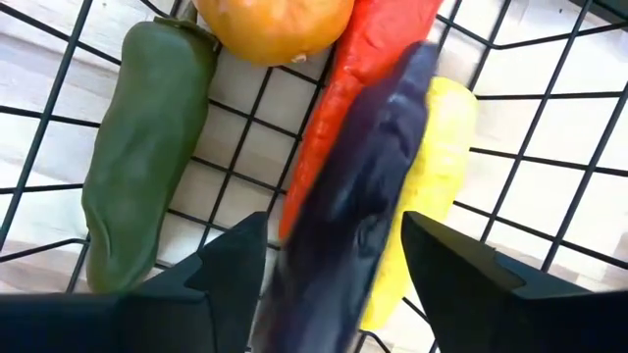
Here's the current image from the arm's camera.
(1) Which of these is closer to the viewer: the surface at column 426, row 306 or the green pepper at column 147, row 147?
Solution: I'd say the surface at column 426, row 306.
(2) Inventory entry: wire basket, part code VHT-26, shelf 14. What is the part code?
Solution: VHT-26
(3) Which is farther away in this picture, the surface at column 348, row 165 or the surface at column 488, row 181?
Solution: That would be the surface at column 488, row 181.
(4) At what distance from the camera does the purple eggplant at column 363, row 196 appear? Use metres.
Solution: Its depth is about 0.11 m.
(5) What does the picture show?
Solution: A dark gripper is over a dark purple eggplant in a black wire basket, alongside other colorful vegetables.
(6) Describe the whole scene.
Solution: A black wire basket on a pale surface holds a green pepper, a rounded orange item, a long red item and a yellow item. A dark purple eggplant lies across the middle, between two dark gripper fingers at the bottom of the view.
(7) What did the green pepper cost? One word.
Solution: Unknown
